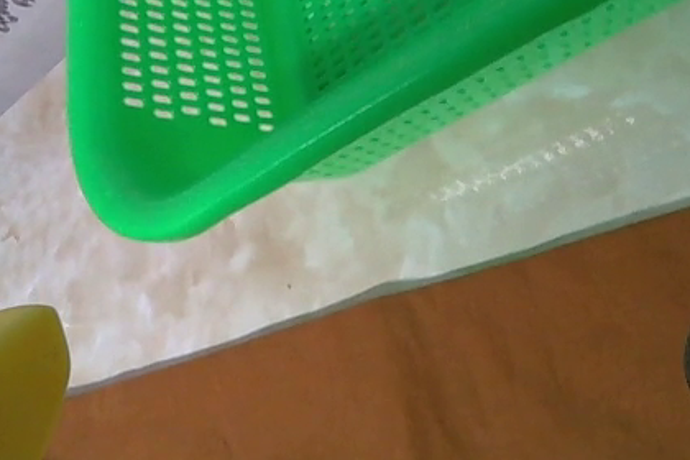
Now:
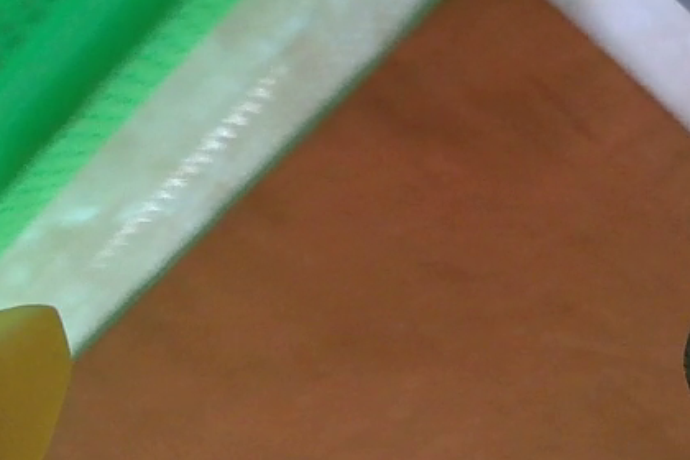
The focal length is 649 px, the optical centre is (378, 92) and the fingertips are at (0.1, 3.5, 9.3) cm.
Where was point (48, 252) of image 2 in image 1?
[530, 115]
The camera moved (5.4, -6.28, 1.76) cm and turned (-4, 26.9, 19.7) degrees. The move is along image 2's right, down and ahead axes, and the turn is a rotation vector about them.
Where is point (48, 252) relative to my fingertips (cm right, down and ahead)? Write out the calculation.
Match in image 1: (530, 115)
Lens distortion: small
Without the rotation = (530, 115) rotated by (4, -26.9, -19.7) degrees = (216, 70)
Shift in y = 70 - 252 = -182 px
Pixels from centre = 70 - 92 = -22 px
Depth = (focal length · move down - pixels from centre · move ahead) / shift = (649 · (-6.28) - (-22) · 1.76) / (-182) = (-4075.72 - (-38.72)) / (-182) = -4037 / (-182) = 22.2 cm
Right of the camera = (x - centre x) · depth / focal length = (48 - 378) · 22.2 / 649 = -11.3 cm
Down from the camera = (y - centre y) · depth / focal length = (252 - 92) · 22.2 / 649 = 5.5 cm
Offset = (right, down, depth) - fingertips = (-11.3, 5.5, 22.2) - (0.1, 3.5, 9.3) = (-11.4, 2.0, 12.9) cm
Would closing now pinch that exact spot? no
